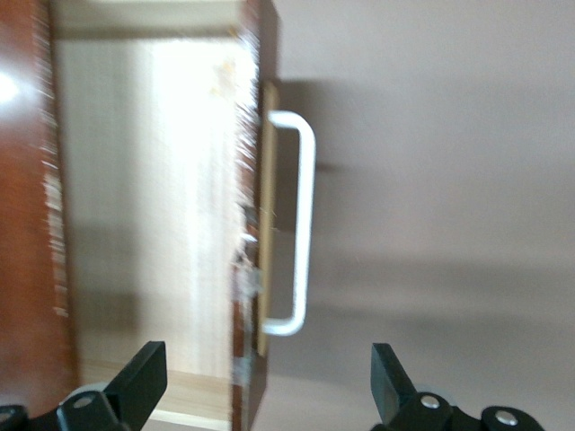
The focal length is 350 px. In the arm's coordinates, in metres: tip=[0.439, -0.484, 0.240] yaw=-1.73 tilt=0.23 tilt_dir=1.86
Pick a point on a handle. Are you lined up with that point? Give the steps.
Handle: at (282, 118)
Spot straight below the gripper: (304, 276)
Gap right in the image ~ -0.015 m
Gap up in the image ~ 0.116 m
Image right, in the arm's axes = (cos(yaw), sin(yaw)) = (cos(-1.73), sin(-1.73)) = (-0.159, -0.987)
Image up, in the arm's axes = (-sin(yaw), cos(yaw)) = (0.987, -0.159)
Move = gap right * image right + gap up * image up = -0.015 * (-0.159, -0.987) + 0.116 * (0.987, -0.159) = (0.117, -0.004) m
New position = tip + move = (0.439, -0.484) + (0.117, -0.004) = (0.556, -0.488) m
Distance to move = sqrt(0.117**2 + (-0.004)**2) = 0.117 m
Lined up (within 0.02 m)? 0.117 >= 0.02, so no
